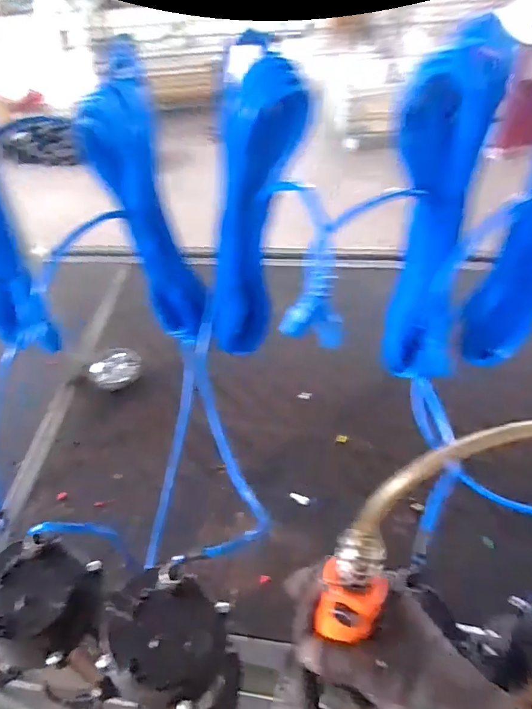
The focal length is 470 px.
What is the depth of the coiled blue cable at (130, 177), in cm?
52.8
